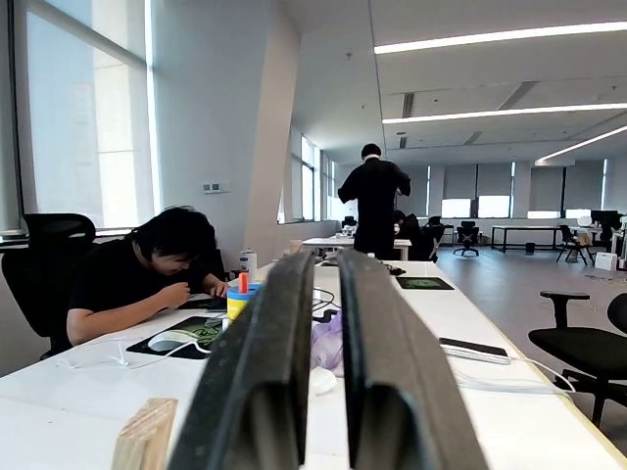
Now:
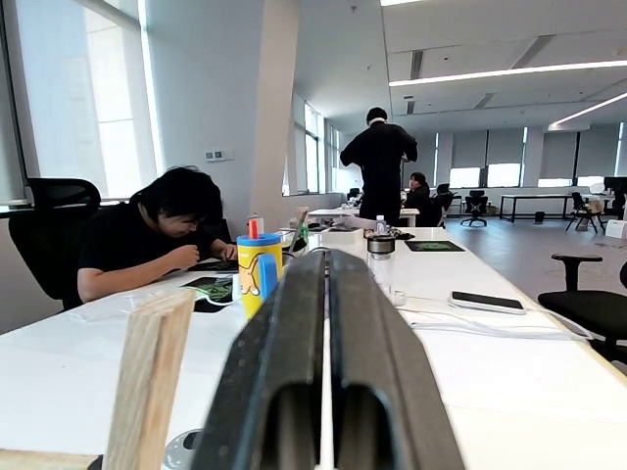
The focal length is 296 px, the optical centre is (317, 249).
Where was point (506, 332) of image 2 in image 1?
[490, 386]
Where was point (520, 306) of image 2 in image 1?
[505, 354]
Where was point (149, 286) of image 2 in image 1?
[138, 326]
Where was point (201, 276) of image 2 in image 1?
[191, 315]
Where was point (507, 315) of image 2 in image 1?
[492, 365]
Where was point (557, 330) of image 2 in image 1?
[541, 384]
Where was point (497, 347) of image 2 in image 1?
[480, 403]
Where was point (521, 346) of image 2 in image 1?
[504, 402]
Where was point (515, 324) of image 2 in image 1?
[500, 376]
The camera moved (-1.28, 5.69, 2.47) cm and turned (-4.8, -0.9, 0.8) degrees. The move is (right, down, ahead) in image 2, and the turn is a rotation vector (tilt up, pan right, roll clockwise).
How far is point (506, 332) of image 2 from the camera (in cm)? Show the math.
In image 1: (490, 386)
Lens distortion: small
Corrected for the turn = (490, 386) rotated by (4.8, 0.9, -0.8) degrees = (492, 356)
Disparity in y = 356 - 332 = 24 px
Pixels from centre = 356 - 249 = 107 px
Depth = (focal length × move down - pixels from centre × move ahead) / disparity = (296 × 5.69 - 107 × 2.47) / 24 = (1684.24 - 264.29) / 24 = 1419.95 / 24 = 59.2 cm
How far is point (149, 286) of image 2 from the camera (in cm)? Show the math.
In image 1: (138, 326)
Lens distortion: small
Corrected for the turn = (138, 326) rotated by (4.8, 0.9, -0.8) degrees = (148, 302)
Disparity in y = 302 - 286 = 16 px
Pixels from centre = 302 - 249 = 53 px
Depth = (focal length × move down - pixels from centre × move ahead) / disparity = (296 × 5.69 - 53 × 2.47) / 16 = (1684.24 - 130.91) / 16 = 1553.33 / 16 = 97.1 cm
